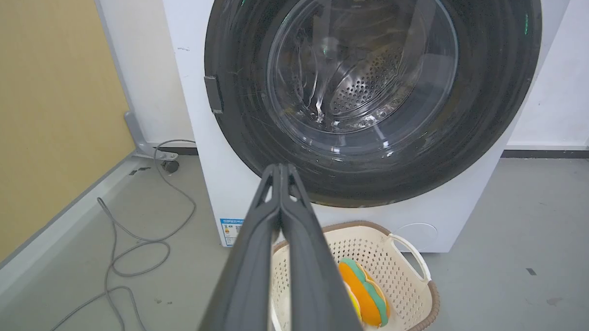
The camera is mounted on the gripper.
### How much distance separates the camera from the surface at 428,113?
437 mm

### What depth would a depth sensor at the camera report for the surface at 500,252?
679 mm

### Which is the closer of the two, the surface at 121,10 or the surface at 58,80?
The surface at 58,80

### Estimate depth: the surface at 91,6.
739 mm

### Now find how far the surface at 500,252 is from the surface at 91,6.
1510 mm

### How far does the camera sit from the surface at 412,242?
626 mm

